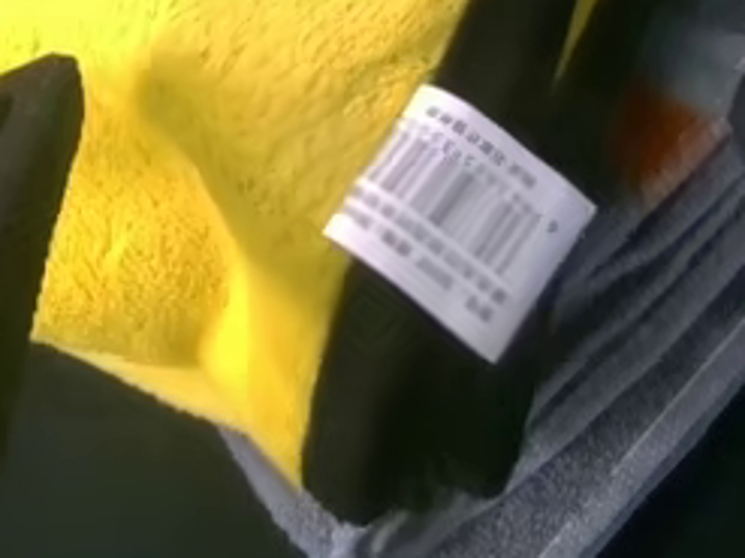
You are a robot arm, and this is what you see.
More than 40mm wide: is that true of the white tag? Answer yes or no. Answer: no
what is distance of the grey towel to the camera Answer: 174mm
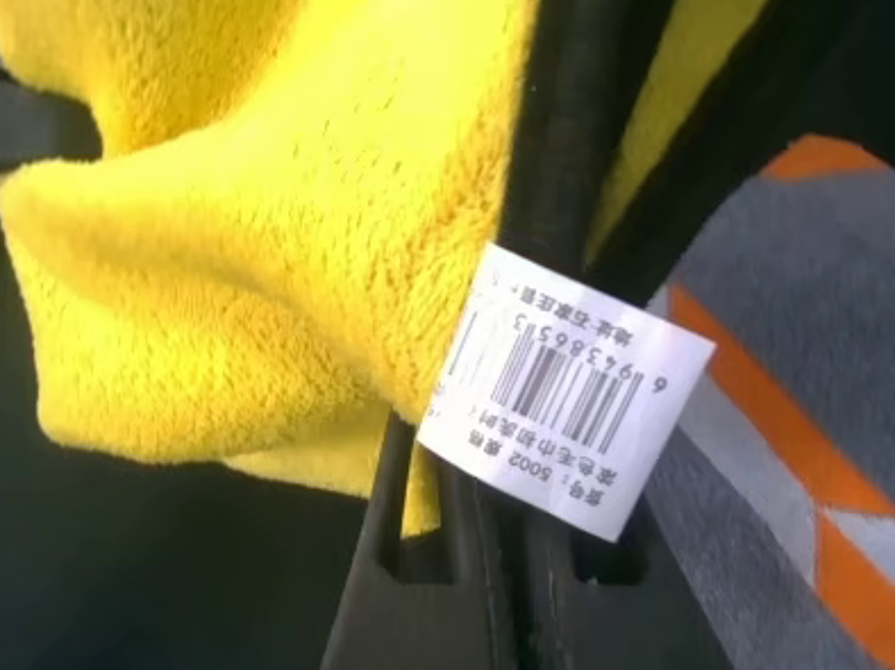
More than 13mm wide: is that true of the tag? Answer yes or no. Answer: yes
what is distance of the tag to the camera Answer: 77mm
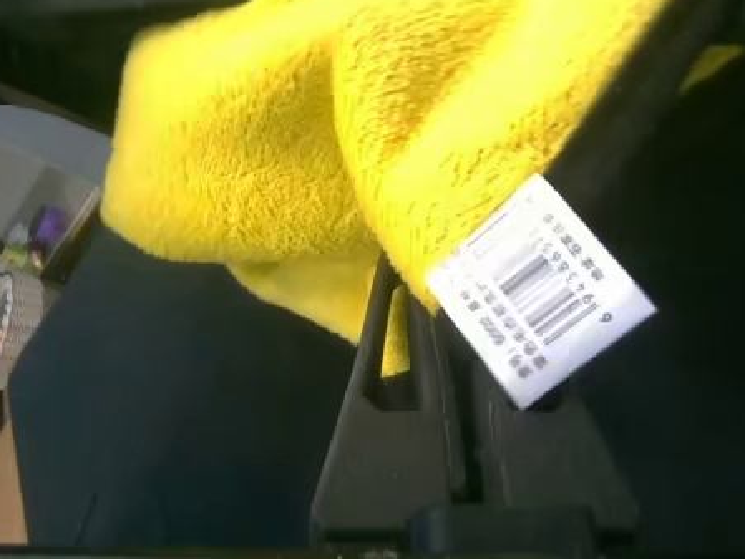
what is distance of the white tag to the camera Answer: 77mm
